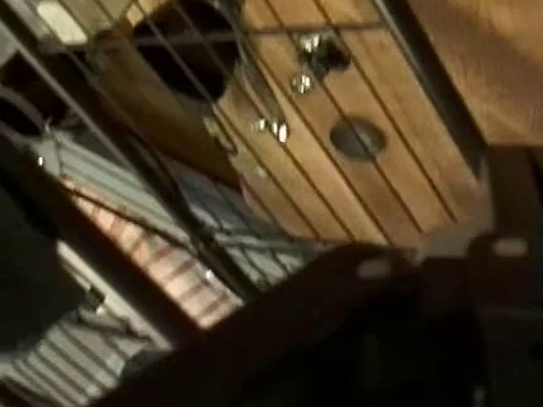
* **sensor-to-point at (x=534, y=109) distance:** 23.9 in.
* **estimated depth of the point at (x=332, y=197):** 32.8 in.
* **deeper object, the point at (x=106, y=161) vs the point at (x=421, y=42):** The point at (x=106, y=161).
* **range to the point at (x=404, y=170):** 29.3 in.
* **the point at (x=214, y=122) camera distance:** 32.8 in.
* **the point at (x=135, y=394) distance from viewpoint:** 4.0 in.
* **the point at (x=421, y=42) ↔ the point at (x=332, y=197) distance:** 16.5 in.
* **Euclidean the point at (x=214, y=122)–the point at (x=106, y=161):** 7.1 in.
